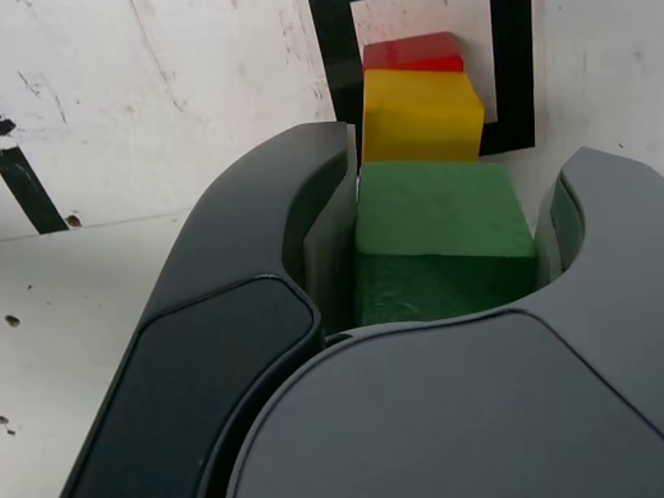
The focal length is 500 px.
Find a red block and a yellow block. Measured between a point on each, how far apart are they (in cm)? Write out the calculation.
Red block: at (426, 53), depth ≈ 20.6 cm
Yellow block: at (421, 114), depth ≈ 17.2 cm
Gap across the image ≈ 3.1 cm
Depth gap = 20.6 - 17.2 = 3.4 cm
Straight-line distance = √(gap across the image² + depth gap²) = √(3.1² + 3.4²) = 4.6 cm
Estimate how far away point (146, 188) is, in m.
0.28
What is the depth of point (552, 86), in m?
0.24
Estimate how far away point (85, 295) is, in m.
0.32
